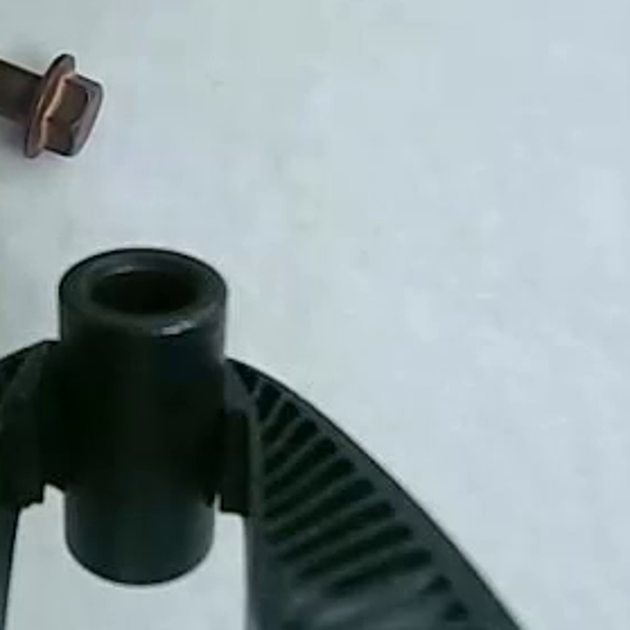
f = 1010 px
Prompt: From the image, estimate how long the sleeve seen at (x=141, y=373) really is.
Response: about 0.044m

Prompt: In this picture, how far from the camera is the sleeve seen at (x=141, y=373)?
Response: about 0.118m

Prompt: What's the actual width across the sleeve seen at (x=141, y=373)?
Response: about 0.022m

